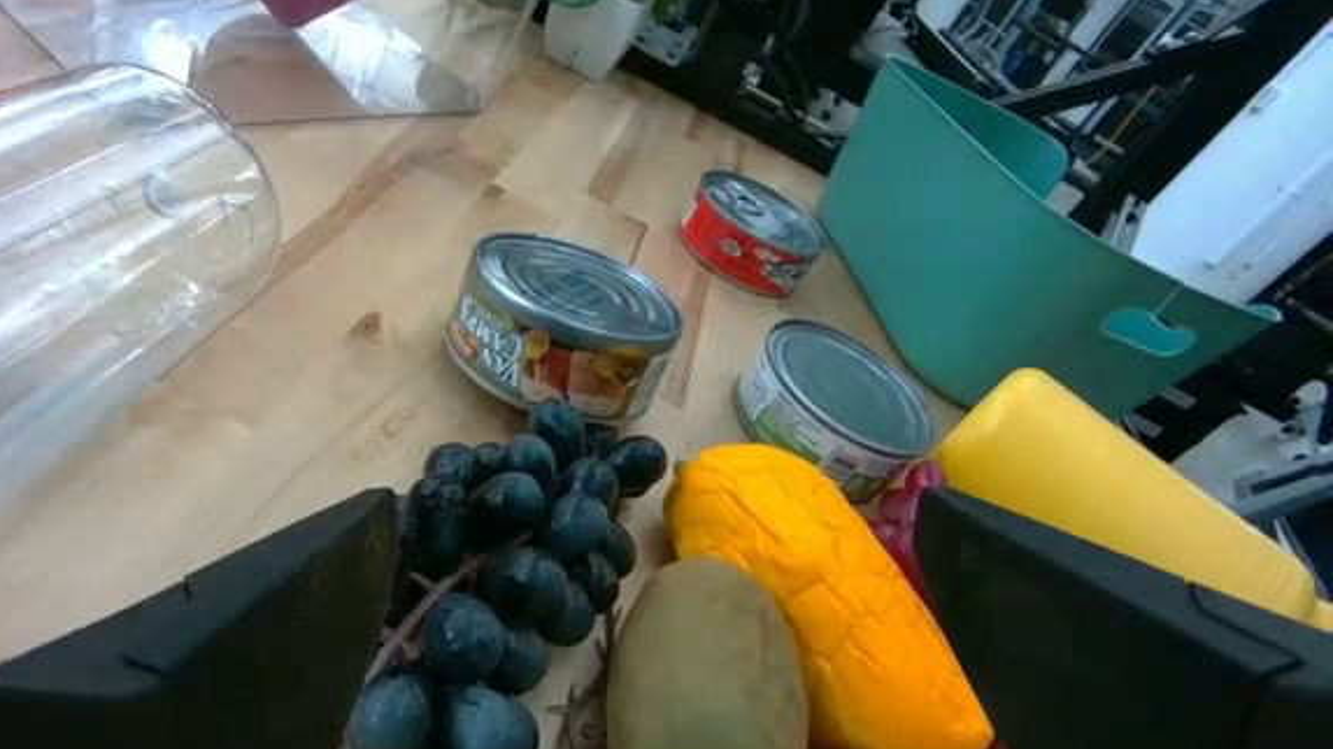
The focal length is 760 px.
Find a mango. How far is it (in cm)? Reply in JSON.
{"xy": [822, 587], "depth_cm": 21.1}
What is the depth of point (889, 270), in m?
0.486
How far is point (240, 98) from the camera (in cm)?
35.7
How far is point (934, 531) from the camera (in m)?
0.104
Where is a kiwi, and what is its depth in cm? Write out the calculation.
Location: (710, 678)
Opposite edges: (608, 678), (801, 678)
Apparent size = 801 - 608 = 193 px
Real size ≈ 4.8 cm
Distance from the camera = focal length * real size / apparent size = 760 * 4.8 / 193 = 18.9 cm
